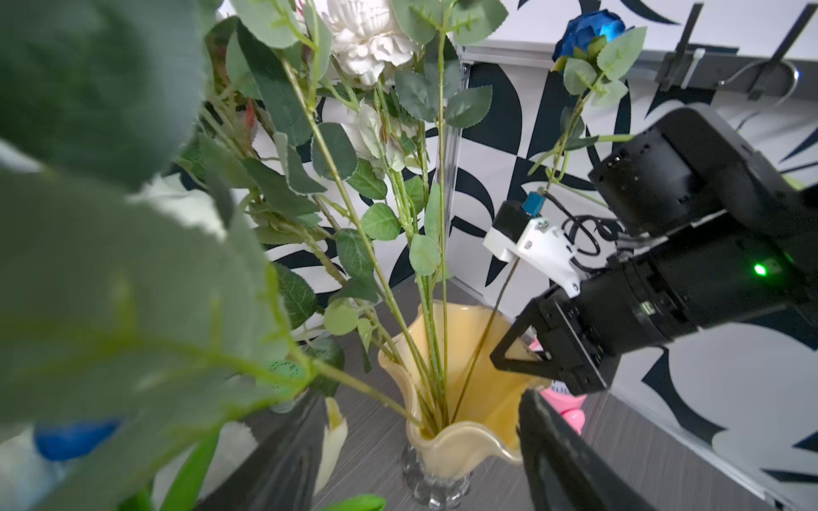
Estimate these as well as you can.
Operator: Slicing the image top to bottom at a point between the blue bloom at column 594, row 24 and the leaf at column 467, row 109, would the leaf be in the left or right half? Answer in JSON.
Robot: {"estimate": "left"}
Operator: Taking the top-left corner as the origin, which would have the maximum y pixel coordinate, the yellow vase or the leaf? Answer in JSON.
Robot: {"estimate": "the yellow vase"}
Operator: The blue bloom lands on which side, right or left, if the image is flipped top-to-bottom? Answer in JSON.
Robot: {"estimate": "right"}
